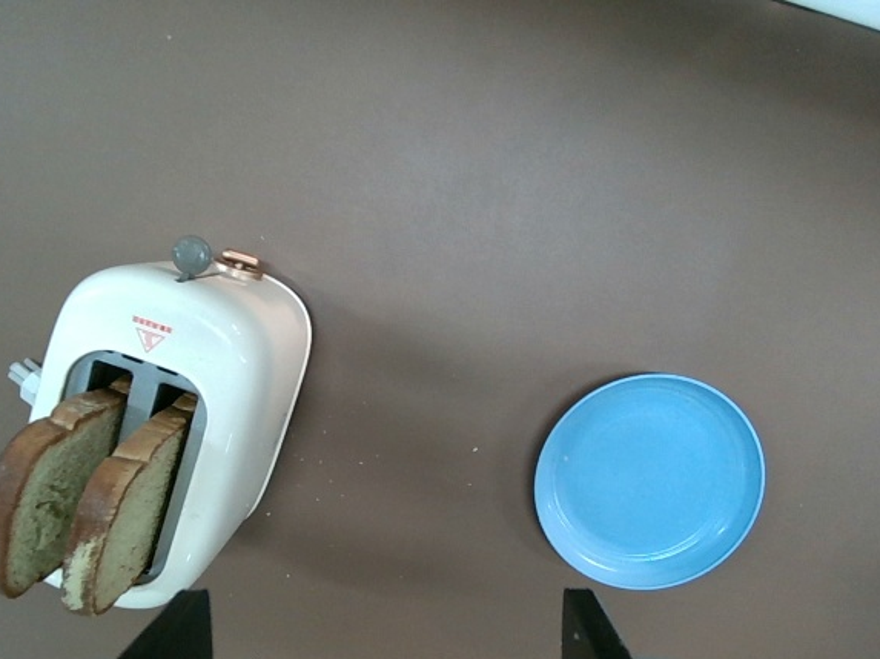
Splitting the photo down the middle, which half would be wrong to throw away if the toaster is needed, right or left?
left

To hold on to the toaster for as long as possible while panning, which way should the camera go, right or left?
left

